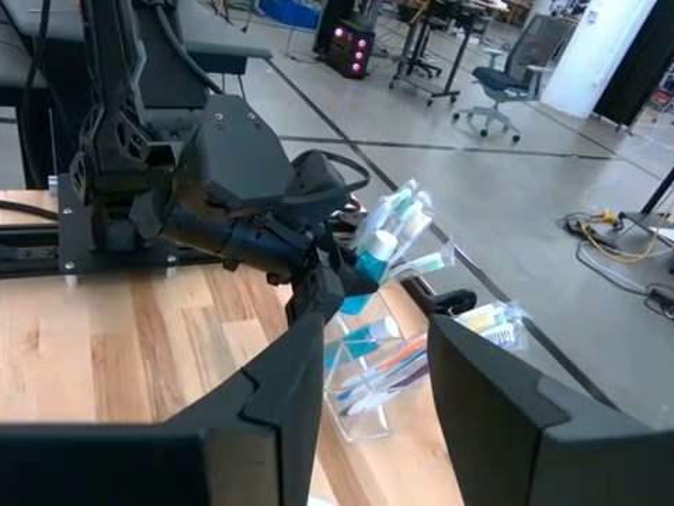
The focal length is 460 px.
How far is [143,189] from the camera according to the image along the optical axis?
46.3 centimetres

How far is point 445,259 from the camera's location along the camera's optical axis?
16.80 inches

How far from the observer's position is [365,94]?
458.4 centimetres

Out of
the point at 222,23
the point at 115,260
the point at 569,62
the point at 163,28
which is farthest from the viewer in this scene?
the point at 569,62

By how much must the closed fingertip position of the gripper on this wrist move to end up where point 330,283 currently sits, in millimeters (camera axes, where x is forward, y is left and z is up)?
(232, 14, -4)

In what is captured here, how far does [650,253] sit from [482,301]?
181.8cm

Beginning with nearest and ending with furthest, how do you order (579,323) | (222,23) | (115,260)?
(115,260) < (222,23) < (579,323)

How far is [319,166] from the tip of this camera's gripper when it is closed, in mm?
273

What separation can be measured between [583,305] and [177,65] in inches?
102.15

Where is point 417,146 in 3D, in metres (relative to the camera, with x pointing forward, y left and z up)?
(3.787, -0.666, 0.877)

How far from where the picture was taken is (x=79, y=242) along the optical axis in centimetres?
51.7

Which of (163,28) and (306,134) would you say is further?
(306,134)

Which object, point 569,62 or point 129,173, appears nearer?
point 129,173

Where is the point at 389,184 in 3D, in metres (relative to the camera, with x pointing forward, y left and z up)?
(3.051, -0.349, 0.453)

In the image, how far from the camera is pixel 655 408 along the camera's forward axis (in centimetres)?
193.6

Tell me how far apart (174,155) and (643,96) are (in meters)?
6.719

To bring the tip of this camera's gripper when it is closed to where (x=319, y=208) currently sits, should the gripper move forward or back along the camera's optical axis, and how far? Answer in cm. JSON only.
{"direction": "forward", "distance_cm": 25.8}

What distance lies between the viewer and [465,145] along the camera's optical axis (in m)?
4.127

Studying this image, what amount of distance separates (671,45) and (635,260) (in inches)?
145.59

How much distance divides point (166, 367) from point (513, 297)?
86.23 inches

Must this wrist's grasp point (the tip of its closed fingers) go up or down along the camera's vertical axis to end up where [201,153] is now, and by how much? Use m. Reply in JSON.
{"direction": "up", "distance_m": 0.078}

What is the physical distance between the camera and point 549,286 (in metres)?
2.534

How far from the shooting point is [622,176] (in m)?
4.619

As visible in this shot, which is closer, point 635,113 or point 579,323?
point 579,323

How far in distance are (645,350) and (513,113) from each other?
12.901 ft

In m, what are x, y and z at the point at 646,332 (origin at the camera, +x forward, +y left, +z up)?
(2.399, -1.630, -0.418)

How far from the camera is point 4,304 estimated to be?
1.491 feet
